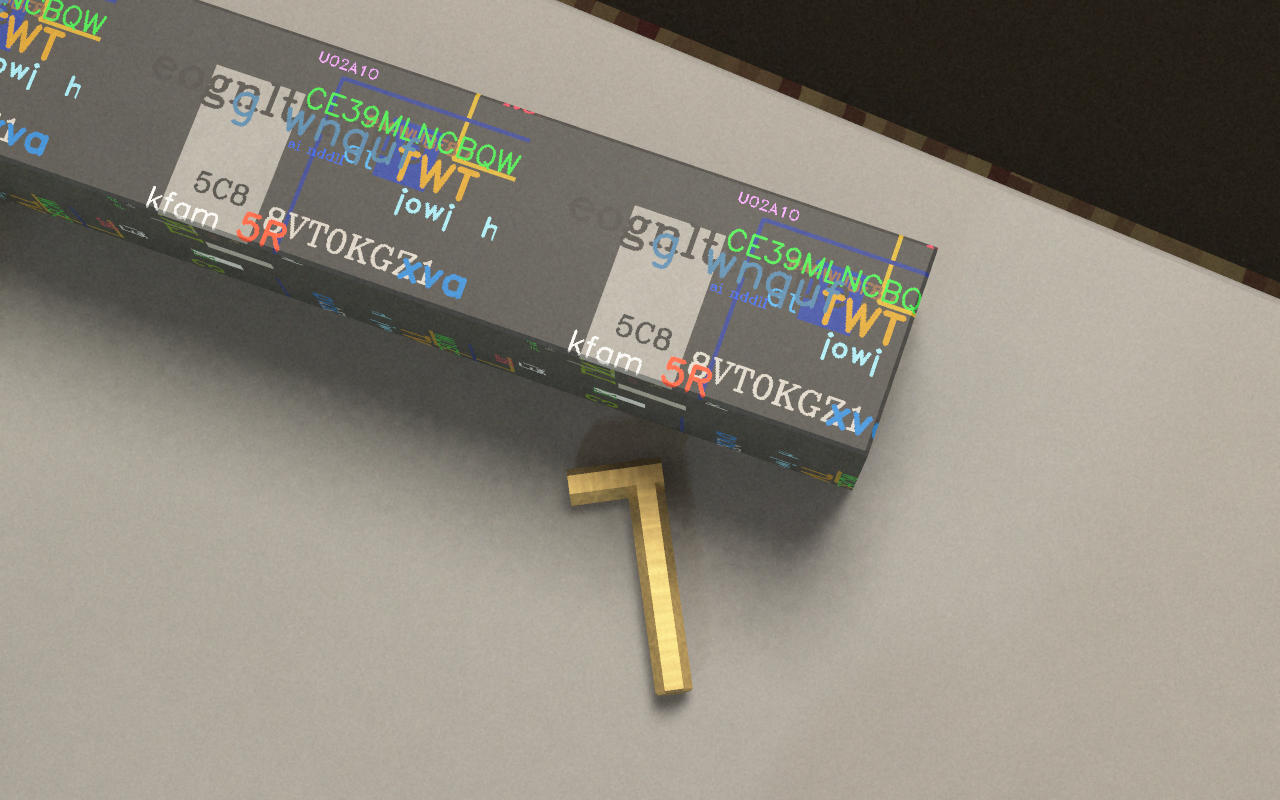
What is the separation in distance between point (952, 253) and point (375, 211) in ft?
0.401

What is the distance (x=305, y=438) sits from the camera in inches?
19.61

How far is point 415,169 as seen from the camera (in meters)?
0.468

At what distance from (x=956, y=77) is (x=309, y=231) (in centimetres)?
83.1

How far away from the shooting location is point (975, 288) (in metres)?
0.503

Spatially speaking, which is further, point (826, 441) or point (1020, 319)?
point (1020, 319)

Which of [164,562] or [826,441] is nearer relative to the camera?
[826,441]

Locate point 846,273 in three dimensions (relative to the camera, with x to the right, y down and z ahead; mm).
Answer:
(39, -24, 463)

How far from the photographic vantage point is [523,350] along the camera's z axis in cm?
47.2

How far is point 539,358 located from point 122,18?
0.345 ft

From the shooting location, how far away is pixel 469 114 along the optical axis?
47.0 centimetres

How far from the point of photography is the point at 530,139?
469mm

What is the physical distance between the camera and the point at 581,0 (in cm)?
137.6

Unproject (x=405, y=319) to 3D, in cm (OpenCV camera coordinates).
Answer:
(-4.7, -1.6, 48.3)

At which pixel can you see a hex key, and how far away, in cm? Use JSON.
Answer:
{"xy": [650, 559], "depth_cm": 48.6}

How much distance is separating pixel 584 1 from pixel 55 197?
2.992ft

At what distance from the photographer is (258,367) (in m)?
0.501

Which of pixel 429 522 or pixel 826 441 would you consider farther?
pixel 429 522
